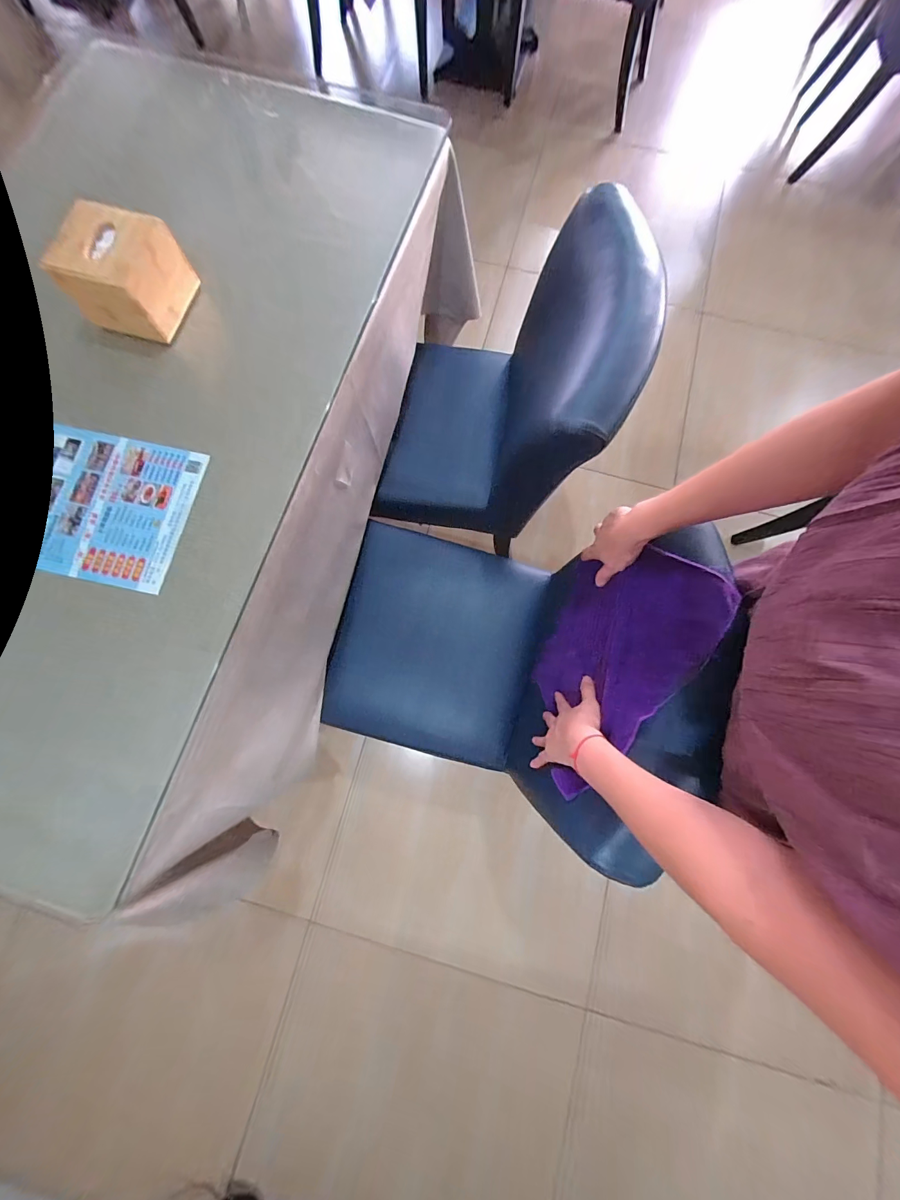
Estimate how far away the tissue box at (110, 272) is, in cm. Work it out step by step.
Edge pixels: (56, 236), (192, 304)
Physical size ≈ 21.4 cm
Apparent size = sqrt((192 - 56)^2 + (304 - 236)^2) = 152 px
Focal length ≈ 390 px
Depth = focal length * physical size / apparent size = 390 * 21.4 / 152 = 54.9 cm
